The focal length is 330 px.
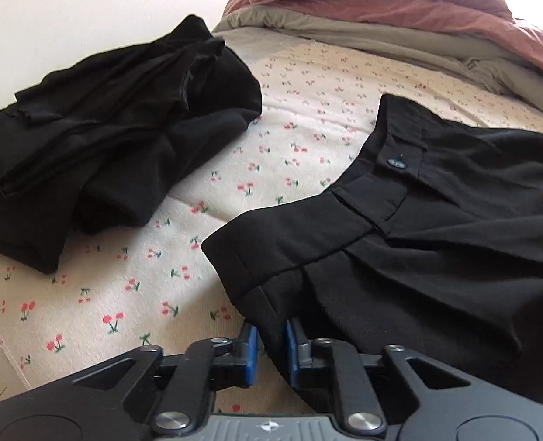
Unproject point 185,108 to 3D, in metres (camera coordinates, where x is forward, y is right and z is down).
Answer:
(0.221, -0.061, -0.082)

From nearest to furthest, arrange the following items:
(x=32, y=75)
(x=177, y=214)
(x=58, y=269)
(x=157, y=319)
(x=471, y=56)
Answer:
(x=157, y=319)
(x=58, y=269)
(x=177, y=214)
(x=471, y=56)
(x=32, y=75)

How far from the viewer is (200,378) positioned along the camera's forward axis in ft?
0.239

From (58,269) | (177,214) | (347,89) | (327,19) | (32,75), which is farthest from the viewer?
(32,75)

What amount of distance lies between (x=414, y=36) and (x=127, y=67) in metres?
0.590

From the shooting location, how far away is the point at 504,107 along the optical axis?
451mm

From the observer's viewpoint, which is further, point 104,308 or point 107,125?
point 107,125

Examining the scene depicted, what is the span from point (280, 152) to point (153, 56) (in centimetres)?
15.2

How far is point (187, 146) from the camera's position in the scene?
0.243 metres

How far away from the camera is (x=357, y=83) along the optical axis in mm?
446

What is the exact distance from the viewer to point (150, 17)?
1.099m

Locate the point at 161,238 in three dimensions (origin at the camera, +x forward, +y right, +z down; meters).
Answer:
(0.227, -0.079, 0.012)

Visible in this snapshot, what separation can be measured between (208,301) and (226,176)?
0.403ft

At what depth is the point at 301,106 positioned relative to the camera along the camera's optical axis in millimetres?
381

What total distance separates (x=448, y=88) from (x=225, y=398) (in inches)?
22.19

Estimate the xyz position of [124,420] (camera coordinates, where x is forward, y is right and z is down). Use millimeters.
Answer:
(53, -30, 40)

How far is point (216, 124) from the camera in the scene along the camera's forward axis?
0.272 metres

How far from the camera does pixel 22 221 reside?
177 millimetres

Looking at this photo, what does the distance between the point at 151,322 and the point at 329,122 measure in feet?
0.914

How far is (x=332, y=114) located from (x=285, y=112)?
0.182 ft

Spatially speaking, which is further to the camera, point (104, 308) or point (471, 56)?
point (471, 56)

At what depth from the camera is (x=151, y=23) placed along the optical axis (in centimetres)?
111.8

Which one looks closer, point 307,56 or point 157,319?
point 157,319
